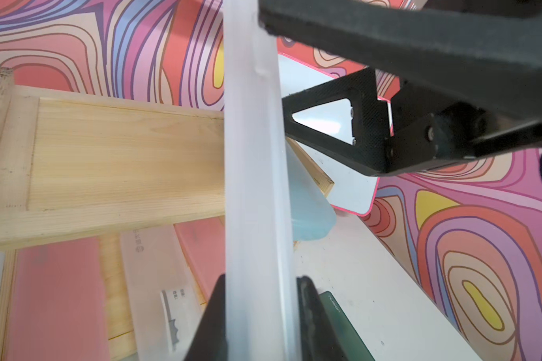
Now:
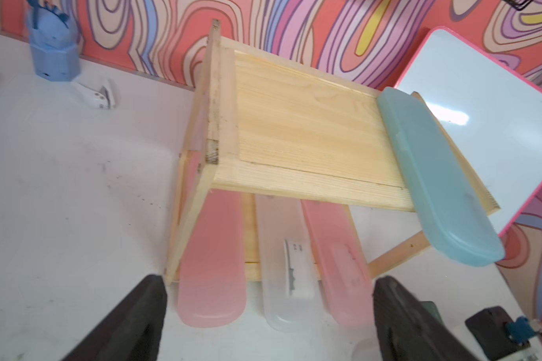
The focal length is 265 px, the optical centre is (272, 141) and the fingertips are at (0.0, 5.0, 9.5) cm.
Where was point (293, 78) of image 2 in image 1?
[123, 115]
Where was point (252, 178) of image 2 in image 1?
[43, 226]
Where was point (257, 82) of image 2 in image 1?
[72, 126]
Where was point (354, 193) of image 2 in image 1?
[188, 208]
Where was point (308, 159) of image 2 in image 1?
[134, 189]
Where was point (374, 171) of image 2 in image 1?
[214, 182]
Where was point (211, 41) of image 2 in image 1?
out of view
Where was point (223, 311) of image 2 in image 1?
out of view
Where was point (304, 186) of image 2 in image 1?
[123, 216]
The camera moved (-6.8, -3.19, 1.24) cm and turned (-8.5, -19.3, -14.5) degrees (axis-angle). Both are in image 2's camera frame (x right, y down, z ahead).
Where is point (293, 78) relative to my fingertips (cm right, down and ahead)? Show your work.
Same point in image 1: (123, 115)
Lens distortion: small
With the camera's turn undone = (123, 115) rotated by (8.5, 19.3, 14.5) degrees = (236, 56)
Shift in x = 236 - 293 = -57 px
Pixels from centre = 236 - 272 = -36 px
Depth = (focal length * move right - pixels from centre * move ahead) / shift = (265 * (-6.8) - (-36) * 1.24) / (-57) = (-1802 - (-44.64)) / (-57) = -1757.36 / (-57) = 30.8 cm
Right of the camera ~ 2.4 cm
Down from the camera ~ -6.8 cm
From the fingertips = (right, down, depth) - fingertips = (2.4, -6.8, 30.8) - (0.0, 5.0, 9.5) = (2.4, -11.8, 21.3) cm
Between the fingers? no
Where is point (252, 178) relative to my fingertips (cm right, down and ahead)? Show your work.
Same point in image 1: (43, 226)
Lens distortion: small
With the camera's turn undone = (43, 226) rotated by (8.5, 19.3, 14.5) degrees = (164, 135)
Shift in x = 164 - 252 = -88 px
Pixels from centre = 164 - 272 = -108 px
Depth = (focal length * move right - pixels from centre * move ahead) / shift = (265 * (-6.8) - (-108) * 1.24) / (-88) = (-1802 - (-133.92)) / (-88) = -1668.08 / (-88) = 19.0 cm
Right of the camera ~ -1.4 cm
Down from the camera ~ 2.5 cm
From the fingertips = (right, down, depth) - fingertips = (-1.4, 2.5, 19.0) - (0.0, 5.0, 9.5) = (-1.4, -2.5, 9.5) cm
Between the fingers? no
